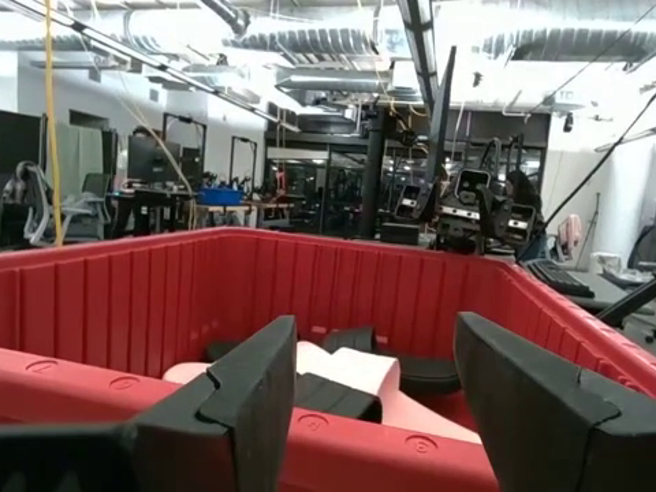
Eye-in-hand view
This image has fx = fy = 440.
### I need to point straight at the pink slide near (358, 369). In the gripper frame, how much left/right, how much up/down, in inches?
right by 0.7in; down by 9.1in

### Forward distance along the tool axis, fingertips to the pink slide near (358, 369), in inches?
~12.3in

